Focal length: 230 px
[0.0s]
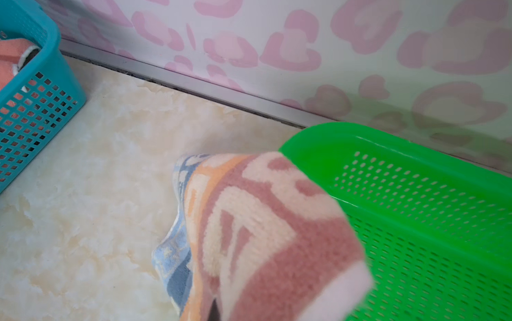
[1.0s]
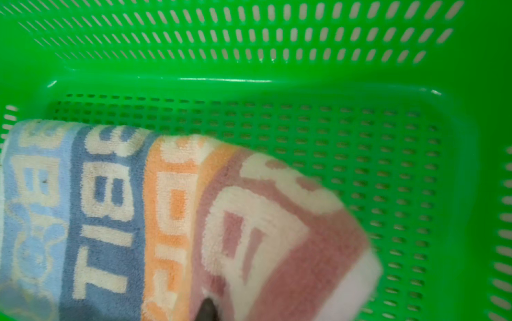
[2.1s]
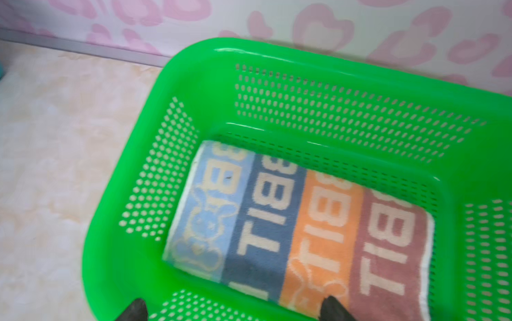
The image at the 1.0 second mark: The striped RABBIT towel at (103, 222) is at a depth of 14 cm.
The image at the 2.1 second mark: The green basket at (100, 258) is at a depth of 16 cm.
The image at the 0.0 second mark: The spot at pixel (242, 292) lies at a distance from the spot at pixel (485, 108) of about 30 cm.
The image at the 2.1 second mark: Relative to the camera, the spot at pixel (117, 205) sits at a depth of 18 cm.
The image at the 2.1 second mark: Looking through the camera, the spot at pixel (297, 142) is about 31 cm away.
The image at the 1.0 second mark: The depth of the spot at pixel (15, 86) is 16 cm.
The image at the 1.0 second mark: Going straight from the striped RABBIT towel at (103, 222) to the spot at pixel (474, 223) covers 21 cm.
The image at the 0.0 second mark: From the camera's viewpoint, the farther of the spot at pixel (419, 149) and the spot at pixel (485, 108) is the spot at pixel (485, 108).
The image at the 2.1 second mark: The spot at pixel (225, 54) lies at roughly 24 cm from the camera.
